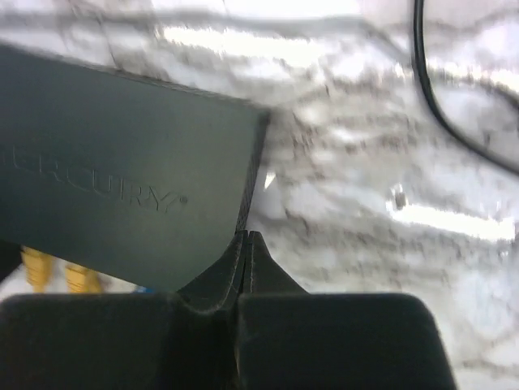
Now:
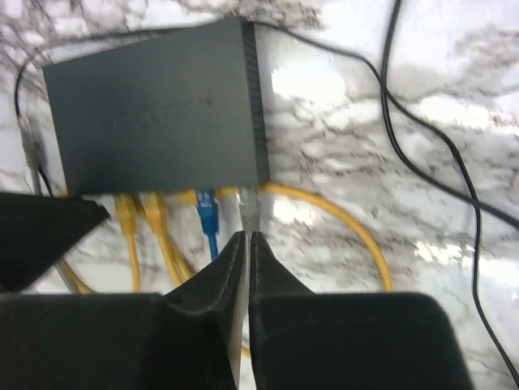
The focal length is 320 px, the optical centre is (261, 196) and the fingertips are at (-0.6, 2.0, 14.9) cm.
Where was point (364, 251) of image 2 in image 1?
[384, 251]
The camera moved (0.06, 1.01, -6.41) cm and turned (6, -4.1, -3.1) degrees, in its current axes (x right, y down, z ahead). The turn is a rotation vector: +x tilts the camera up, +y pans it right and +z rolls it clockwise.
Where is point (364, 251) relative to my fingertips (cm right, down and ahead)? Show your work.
Match in image 1: (384, 251)
Lens distortion: small
Without the rotation = (384, 251) rotated by (-6, 4.1, 3.1) degrees = (410, 296)
Parallax in x = 410 - 364 = 46 px
Pixels from centre = 410 - 261 = 149 px
Depth = (focal length · move right - pixels from centre · move ahead) / parallax = (320 · 0.06 - 149 · (-6.41)) / 46 = (19.2 - (-955.09)) / 46 = 974.29 / 46 = 21.2 cm
Right of the camera = (x - centre x) · depth / focal length = (364 - 261) · 21.2 / 320 = 6.8 cm
Down from the camera = (y - centre y) · depth / focal length = (251 - 196) · 21.2 / 320 = 3.6 cm
From the fingertips = (right, down, depth) - fingertips = (6.8, 3.6, 21.2) - (-0.6, 2.0, 14.9) = (7.4, 1.6, 6.3) cm
Would the fingertips close on that exact spot? no
